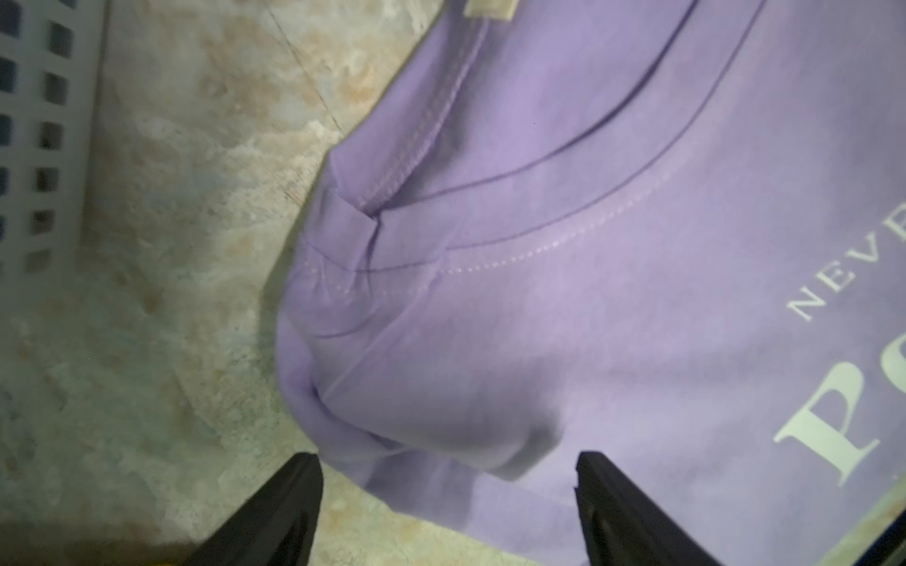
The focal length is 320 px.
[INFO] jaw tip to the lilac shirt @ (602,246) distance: 79 millimeters
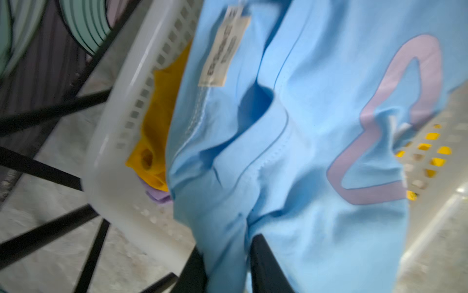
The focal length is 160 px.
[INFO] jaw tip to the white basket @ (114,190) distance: 125 millimeters
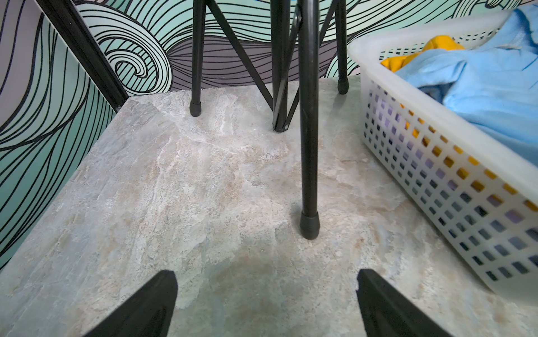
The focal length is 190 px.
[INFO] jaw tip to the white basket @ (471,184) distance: 144 millimeters
